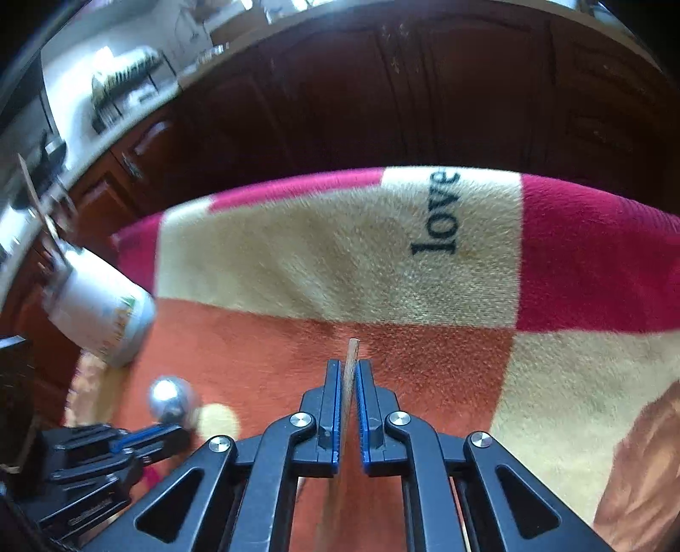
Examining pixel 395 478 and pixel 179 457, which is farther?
pixel 179 457

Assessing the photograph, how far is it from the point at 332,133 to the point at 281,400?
34.05 inches

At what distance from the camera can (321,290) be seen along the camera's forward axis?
0.536 ft

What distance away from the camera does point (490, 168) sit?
0.66m

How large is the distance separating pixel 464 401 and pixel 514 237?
9.0 cm

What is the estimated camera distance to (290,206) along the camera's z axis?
170 mm

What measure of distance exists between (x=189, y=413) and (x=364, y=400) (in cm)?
14.2

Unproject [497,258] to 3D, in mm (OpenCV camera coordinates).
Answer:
(82, -23, 120)

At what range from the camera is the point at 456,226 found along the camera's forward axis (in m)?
0.13

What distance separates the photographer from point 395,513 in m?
0.10

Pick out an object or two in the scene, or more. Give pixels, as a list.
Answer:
- brown wooden chopstick [352,355]

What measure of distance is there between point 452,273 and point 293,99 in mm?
853

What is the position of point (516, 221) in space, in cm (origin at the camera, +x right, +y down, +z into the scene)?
(9.4, -4.3, 11.4)

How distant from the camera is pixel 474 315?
12.5cm

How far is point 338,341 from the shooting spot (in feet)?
0.51

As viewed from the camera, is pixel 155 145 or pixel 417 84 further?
pixel 155 145

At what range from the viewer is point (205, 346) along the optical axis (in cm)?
19.2

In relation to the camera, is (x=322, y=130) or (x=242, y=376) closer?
(x=242, y=376)
